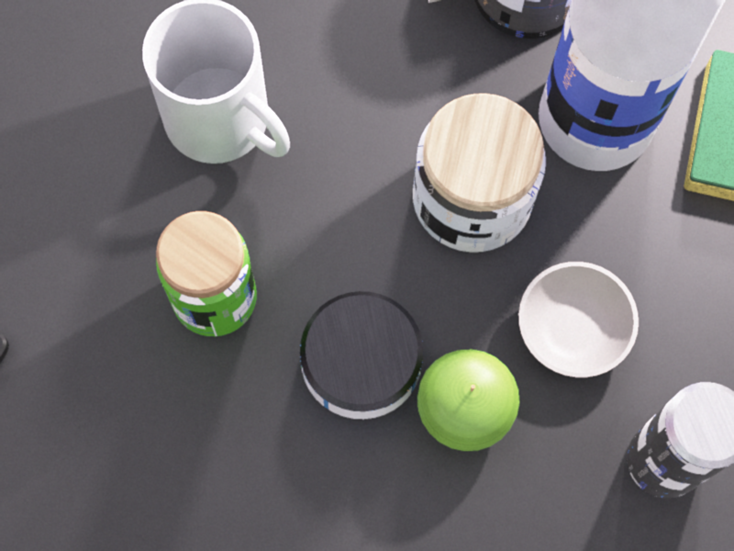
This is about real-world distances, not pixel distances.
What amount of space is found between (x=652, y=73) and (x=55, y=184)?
44.0 centimetres

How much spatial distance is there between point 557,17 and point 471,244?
18.6cm

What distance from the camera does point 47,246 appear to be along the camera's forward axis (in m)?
1.020

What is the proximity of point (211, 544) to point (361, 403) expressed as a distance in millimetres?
141

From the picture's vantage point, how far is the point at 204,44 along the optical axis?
3.345 feet

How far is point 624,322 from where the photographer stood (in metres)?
0.990

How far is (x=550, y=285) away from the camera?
3.279 feet

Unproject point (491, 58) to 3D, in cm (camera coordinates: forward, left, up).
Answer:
(106.7, -9.4, 16.5)

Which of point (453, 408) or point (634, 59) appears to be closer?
point (634, 59)

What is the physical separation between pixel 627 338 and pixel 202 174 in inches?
13.00

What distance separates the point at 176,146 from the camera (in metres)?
1.038

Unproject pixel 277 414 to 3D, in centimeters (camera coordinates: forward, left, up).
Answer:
(98.5, 6.3, -9.7)

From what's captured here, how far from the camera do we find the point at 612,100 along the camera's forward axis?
92.5 centimetres

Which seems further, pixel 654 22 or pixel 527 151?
pixel 527 151

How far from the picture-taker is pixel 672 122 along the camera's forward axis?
105.3cm

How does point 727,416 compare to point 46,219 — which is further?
point 46,219

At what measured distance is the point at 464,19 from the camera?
1.076m
